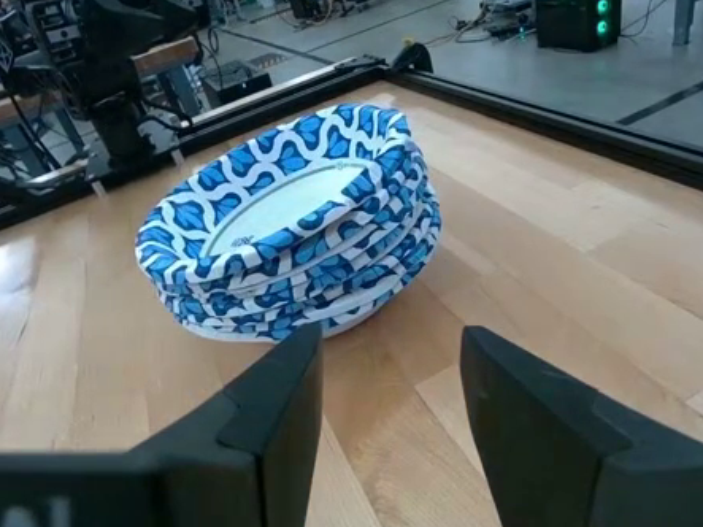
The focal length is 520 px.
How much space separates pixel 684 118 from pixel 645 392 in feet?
8.51

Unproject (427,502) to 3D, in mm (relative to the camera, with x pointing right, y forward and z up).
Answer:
(32, 211, -100)

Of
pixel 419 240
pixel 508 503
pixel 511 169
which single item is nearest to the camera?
pixel 508 503

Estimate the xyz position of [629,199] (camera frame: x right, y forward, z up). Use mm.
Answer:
(191, 350, 44)

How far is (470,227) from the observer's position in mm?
373

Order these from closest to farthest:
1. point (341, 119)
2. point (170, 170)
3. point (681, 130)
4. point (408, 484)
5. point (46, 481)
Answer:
point (46, 481) < point (408, 484) < point (341, 119) < point (170, 170) < point (681, 130)

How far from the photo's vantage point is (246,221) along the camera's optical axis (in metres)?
0.35

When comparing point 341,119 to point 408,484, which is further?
point 341,119

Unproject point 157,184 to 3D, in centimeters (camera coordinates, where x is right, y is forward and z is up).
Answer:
(-24.1, 63.1, 9.8)

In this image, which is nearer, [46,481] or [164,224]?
[46,481]

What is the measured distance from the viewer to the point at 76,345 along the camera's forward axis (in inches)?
14.96

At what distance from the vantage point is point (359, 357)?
0.29 meters

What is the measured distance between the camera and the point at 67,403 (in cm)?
32.7

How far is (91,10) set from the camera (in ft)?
1.56

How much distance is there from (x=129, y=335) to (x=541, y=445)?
0.36m

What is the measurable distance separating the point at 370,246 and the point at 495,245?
12.7 centimetres

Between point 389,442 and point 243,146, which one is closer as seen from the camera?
point 389,442

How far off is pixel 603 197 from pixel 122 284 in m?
0.39

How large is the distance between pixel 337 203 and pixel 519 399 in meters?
0.17

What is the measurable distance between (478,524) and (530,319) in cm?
12.1

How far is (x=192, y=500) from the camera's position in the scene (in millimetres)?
37

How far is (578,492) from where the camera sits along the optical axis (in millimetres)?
64

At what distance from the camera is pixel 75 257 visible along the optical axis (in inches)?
20.29
